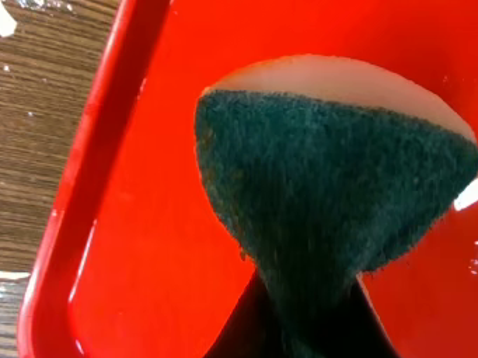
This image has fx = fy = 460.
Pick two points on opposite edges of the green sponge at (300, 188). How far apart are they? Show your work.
Physical span ~ 4.1 cm
Edges: (198, 106), (391, 260)
Span in the image = sqrt((391 - 198)**2 + (260 - 106)**2) = 247 px
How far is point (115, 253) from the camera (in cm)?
16.8
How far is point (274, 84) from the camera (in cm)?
7.5
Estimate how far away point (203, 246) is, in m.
0.177
